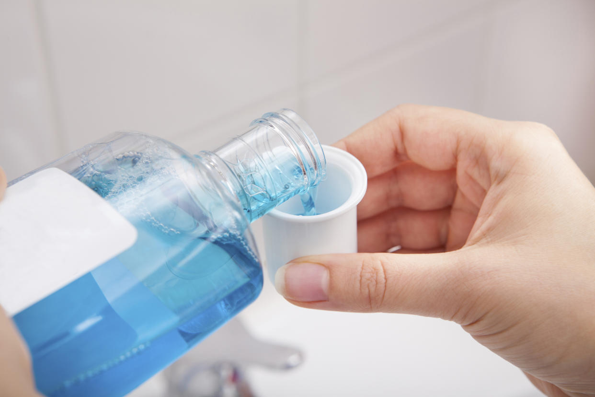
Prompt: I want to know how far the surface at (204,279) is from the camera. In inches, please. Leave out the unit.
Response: 9.5

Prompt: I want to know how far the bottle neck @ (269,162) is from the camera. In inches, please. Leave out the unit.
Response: 10.5

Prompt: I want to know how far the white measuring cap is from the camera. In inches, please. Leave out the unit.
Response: 10.3

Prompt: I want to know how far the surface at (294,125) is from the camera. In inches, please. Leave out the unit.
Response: 10.5

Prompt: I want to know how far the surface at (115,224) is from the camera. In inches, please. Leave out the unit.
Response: 8.9

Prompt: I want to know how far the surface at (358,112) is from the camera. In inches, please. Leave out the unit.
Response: 14.9

